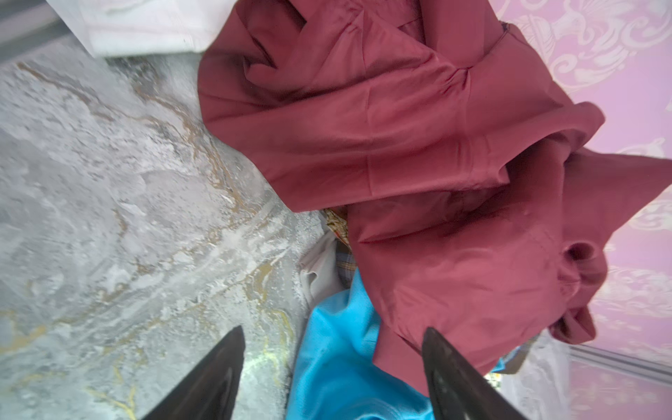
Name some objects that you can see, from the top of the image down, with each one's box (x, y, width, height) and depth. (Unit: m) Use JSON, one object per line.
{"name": "dark red cloth", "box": [198, 0, 474, 393], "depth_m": 0.181}
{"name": "white cloth", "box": [47, 0, 189, 57], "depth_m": 0.145}
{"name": "white cloth", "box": [299, 231, 46, 77], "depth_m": 0.218}
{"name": "plaid cloth", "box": [336, 241, 21, 47], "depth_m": 0.231}
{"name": "bright blue cloth", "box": [286, 270, 148, 150], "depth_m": 0.202}
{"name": "white cloth", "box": [500, 330, 71, 90], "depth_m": 0.531}

